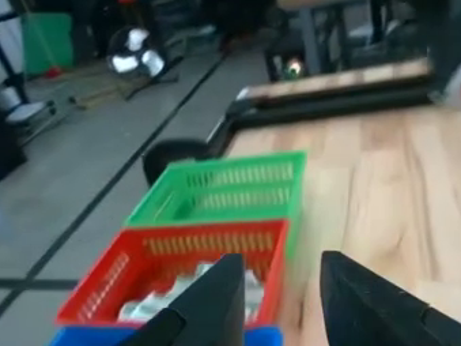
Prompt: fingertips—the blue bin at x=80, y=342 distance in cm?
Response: 23.5

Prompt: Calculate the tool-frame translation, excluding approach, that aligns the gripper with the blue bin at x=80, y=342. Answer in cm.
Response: left 12.1 and down 13.7

